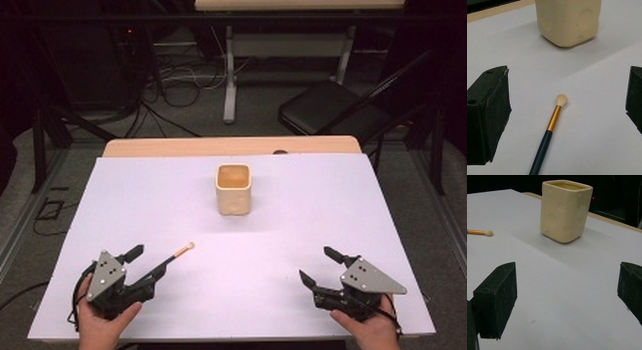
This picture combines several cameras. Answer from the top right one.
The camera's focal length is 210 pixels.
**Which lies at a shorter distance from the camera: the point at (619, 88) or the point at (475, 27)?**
The point at (619, 88).

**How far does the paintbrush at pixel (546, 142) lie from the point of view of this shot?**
200 millimeters.

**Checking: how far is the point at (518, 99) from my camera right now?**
253 millimeters.

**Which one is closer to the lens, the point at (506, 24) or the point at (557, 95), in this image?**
The point at (557, 95).

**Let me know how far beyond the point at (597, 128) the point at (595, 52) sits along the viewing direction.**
107 millimeters.

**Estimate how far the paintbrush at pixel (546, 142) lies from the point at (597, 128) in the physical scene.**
55 millimeters.

